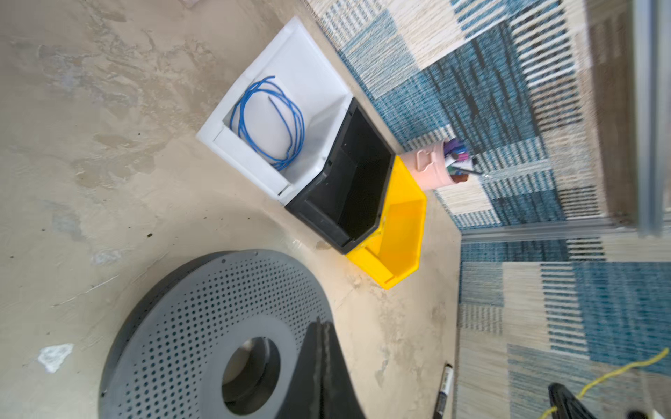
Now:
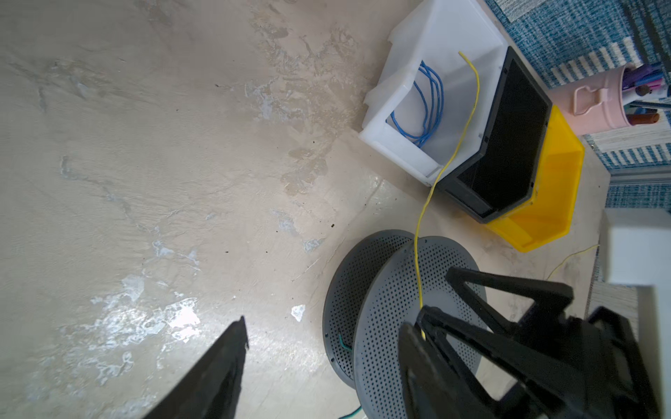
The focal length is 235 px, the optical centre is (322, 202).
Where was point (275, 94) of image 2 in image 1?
[88, 69]
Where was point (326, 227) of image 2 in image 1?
[137, 236]
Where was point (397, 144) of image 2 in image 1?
[241, 152]
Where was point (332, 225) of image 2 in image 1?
[149, 235]
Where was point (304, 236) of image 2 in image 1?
[96, 243]
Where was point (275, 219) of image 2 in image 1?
[46, 213]
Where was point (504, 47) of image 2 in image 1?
[349, 96]
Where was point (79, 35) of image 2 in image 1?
out of view
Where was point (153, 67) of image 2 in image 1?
out of view
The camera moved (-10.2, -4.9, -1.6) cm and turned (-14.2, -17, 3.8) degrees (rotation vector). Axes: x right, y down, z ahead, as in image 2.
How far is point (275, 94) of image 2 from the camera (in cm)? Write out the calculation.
Same point in image 1: (88, 69)
Lens distortion: small, but non-square pixels can throw off triangulation
Depth ≈ 24.8 cm
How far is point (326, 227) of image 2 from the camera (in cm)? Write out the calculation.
Same point in image 1: (137, 236)
Lens distortion: small
With the camera's turn undone = (137, 236) rotated by (14.2, 17, -3.8) degrees = (232, 184)
Shift in x = 232 - 326 = -94 px
Pixels from centre = 232 - 322 = -90 px
Depth = (focal length * move right - pixels from centre * move ahead) / shift = (235 * (-10.2) - (-90) * (-1.6)) / (-94) = (-2397 - 144) / (-94) = -2541 / (-94) = 27.0 cm
